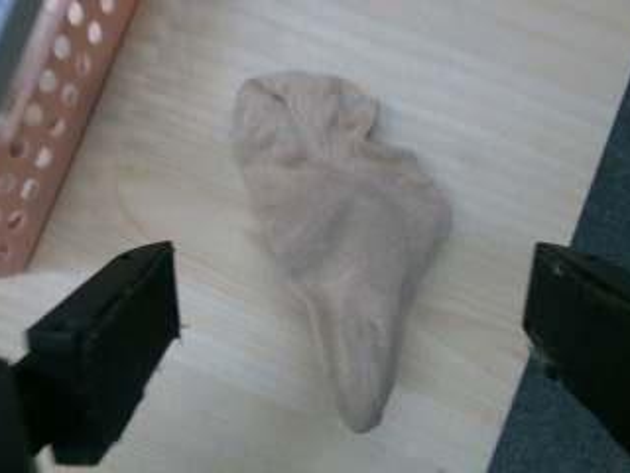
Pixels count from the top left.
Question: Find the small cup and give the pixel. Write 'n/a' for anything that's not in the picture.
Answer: n/a

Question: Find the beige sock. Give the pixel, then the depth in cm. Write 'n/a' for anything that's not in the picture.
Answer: (x=341, y=237), 20 centimeters

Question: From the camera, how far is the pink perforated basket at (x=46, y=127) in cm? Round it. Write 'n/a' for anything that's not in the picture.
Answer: 18 centimeters

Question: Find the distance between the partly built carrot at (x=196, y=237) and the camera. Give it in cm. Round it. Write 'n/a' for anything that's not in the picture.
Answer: n/a

